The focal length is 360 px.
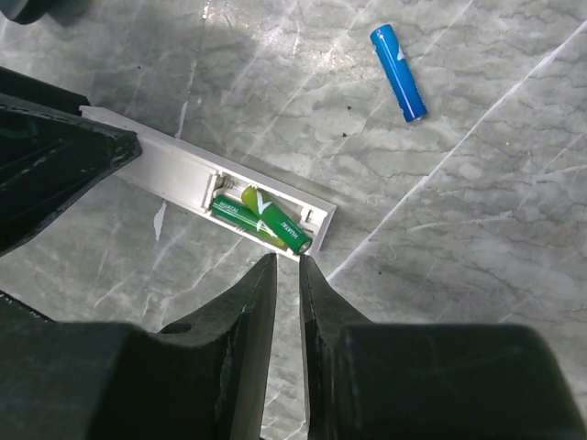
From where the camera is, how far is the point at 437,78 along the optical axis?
16.2cm

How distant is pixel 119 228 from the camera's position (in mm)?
235

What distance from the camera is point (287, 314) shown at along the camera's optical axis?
212 millimetres

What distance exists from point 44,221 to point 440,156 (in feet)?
0.585

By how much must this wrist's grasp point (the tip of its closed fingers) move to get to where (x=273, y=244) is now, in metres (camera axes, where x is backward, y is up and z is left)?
(-0.029, 0.006, 0.008)

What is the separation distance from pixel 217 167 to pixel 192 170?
14mm

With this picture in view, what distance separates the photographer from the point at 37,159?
146 millimetres

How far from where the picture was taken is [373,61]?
6.64 inches

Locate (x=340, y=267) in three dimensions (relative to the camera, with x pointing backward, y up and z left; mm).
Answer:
(-196, -27, -22)

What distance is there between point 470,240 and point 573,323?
60 mm

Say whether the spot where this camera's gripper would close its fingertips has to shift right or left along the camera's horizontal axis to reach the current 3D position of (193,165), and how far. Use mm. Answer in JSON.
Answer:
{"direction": "left", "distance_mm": 48}

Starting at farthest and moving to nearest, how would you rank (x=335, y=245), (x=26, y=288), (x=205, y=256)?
1. (x=26, y=288)
2. (x=205, y=256)
3. (x=335, y=245)

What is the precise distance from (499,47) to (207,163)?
5.61 inches

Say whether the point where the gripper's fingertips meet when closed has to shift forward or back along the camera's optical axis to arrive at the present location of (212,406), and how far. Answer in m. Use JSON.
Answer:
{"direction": "back", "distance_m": 0.089}

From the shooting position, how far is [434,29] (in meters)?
0.159

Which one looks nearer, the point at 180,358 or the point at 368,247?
the point at 180,358

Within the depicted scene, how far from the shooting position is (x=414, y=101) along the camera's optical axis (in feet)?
0.522

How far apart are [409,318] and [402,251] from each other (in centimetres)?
3.7

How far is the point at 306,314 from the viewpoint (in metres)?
0.085

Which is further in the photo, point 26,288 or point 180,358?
point 26,288

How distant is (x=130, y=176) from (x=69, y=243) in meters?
0.099

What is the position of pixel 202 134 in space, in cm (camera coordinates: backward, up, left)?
(-20.3, 4.7, 5.5)

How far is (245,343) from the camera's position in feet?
0.251

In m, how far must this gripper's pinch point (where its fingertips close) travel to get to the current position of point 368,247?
0.057

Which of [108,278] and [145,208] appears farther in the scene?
[108,278]

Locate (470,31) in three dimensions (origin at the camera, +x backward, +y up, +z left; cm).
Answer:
(-15.5, 8.1, -7.4)

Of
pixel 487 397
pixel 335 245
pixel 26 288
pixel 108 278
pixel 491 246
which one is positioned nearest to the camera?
pixel 487 397
